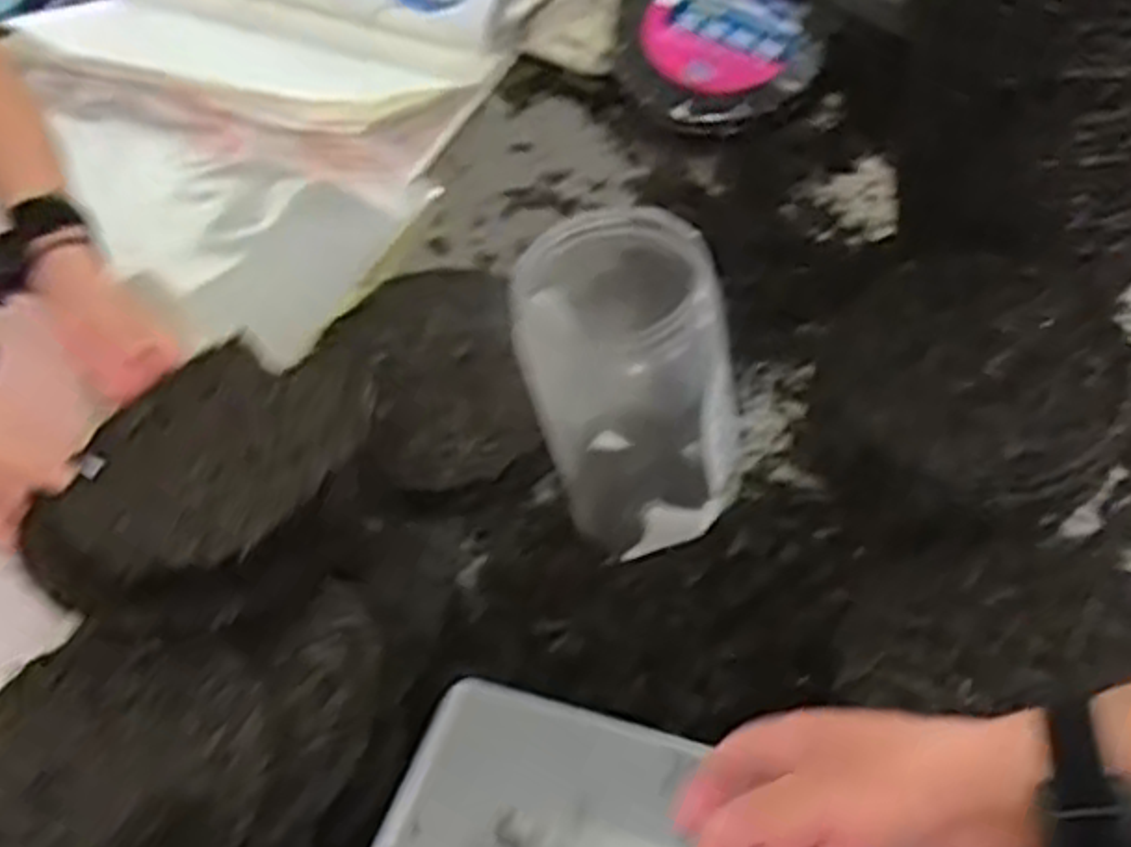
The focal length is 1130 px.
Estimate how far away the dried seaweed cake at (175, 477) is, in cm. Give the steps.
Edges: (45, 594), (370, 358)
True size ≈ 25.4 cm
Size in the image = sqrt((370 - 45)^2 + (594 - 358)^2) = 402 px
Distance from the camera = focal length * true size / size in the image = 1130 * 25.4 / 402 = 71.4 cm
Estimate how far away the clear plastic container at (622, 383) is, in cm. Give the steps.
Edges: (584, 213), (686, 543)
True size ≈ 21.6 cm
Size in the image = sqrt((686 - 584)^2 + (543 - 213)^2) = 345 px
Distance from the camera = focal length * true size / size in the image = 1130 * 21.6 / 345 = 70.7 cm
